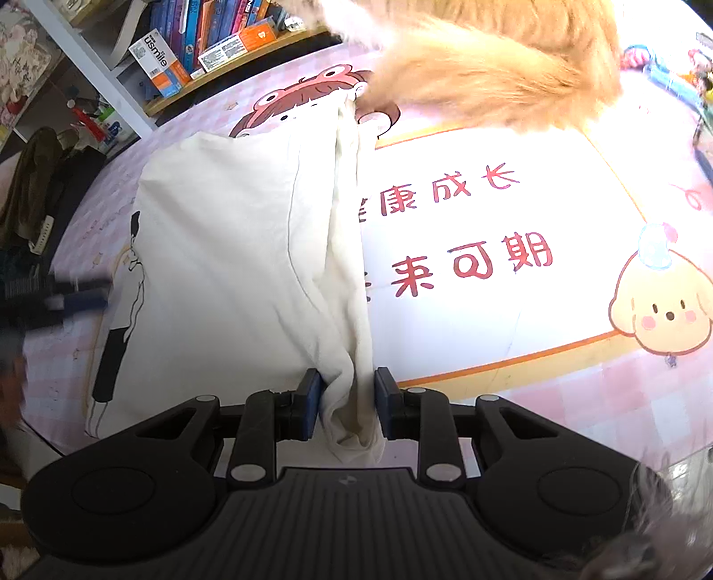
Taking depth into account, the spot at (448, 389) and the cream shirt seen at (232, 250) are 14.8 centimeters apart.
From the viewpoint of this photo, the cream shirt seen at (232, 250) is 19.7 centimeters away.
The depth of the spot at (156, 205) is 22.9 centimeters.
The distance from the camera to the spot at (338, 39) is 43.3 centimeters.
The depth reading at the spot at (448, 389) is 15.2 centimeters.
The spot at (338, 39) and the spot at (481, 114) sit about 36.2 centimeters from each other.
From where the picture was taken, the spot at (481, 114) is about 23.4 centimeters away.
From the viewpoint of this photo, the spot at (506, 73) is 20.8 centimeters away.
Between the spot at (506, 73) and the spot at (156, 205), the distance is 30.9 centimeters.
